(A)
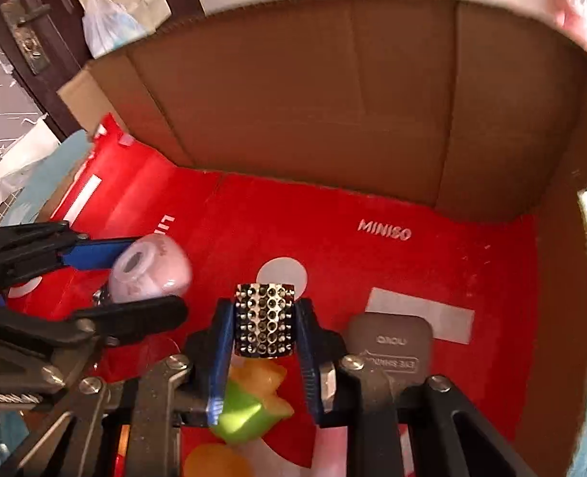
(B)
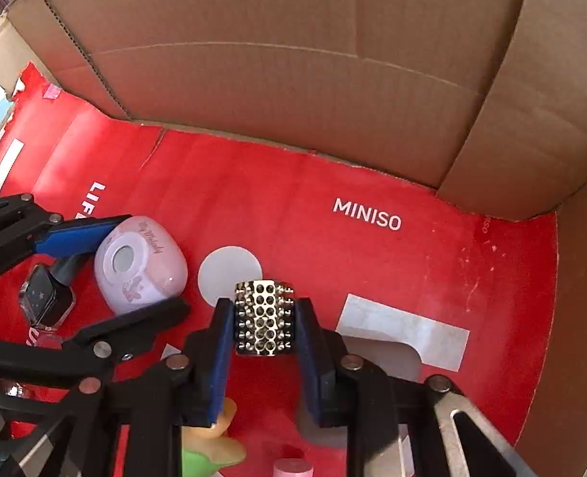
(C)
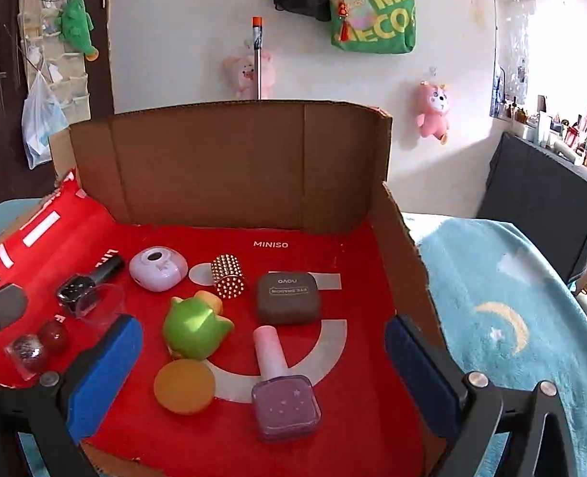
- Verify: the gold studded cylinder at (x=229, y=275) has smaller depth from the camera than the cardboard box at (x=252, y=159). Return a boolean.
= true
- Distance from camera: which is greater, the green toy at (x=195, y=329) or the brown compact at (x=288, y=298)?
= brown compact
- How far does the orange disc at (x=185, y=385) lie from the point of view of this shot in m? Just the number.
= 0.146
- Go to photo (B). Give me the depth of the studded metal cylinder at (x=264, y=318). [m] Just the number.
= 0.112
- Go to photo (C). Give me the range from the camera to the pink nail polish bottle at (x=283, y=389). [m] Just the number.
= 0.147
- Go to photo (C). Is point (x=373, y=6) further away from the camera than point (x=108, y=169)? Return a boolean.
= true
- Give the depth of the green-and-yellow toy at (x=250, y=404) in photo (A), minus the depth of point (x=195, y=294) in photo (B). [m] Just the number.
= -0.020
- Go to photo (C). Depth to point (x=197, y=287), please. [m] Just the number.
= 0.241
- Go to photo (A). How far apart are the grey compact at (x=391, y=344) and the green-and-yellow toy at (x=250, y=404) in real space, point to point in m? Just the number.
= 0.073
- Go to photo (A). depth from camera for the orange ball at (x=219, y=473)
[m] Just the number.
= 0.111
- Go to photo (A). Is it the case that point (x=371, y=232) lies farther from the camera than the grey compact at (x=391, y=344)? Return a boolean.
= true
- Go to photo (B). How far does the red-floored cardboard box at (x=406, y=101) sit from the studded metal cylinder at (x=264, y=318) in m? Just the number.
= 0.100
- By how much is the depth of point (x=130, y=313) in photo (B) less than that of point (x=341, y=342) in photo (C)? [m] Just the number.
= 0.098
